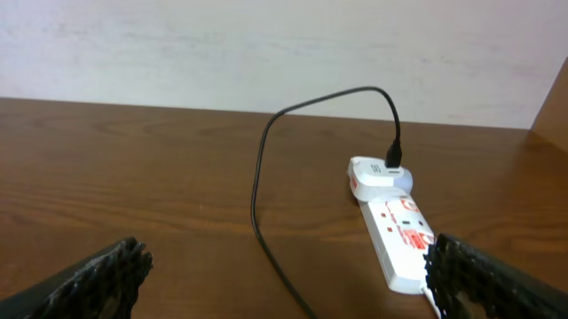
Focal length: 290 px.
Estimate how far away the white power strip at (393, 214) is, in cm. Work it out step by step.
Real span ~ 15.9 cm
Edges: (371, 158), (424, 293)
Apparent span = sqrt((424 - 371)**2 + (293 - 158)**2) = 145 px
Distance = focal length * real span / apparent span = 290 * 15.9 / 145 = 31.8 cm
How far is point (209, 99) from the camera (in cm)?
59.2
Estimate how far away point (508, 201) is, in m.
0.39
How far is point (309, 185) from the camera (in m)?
0.40
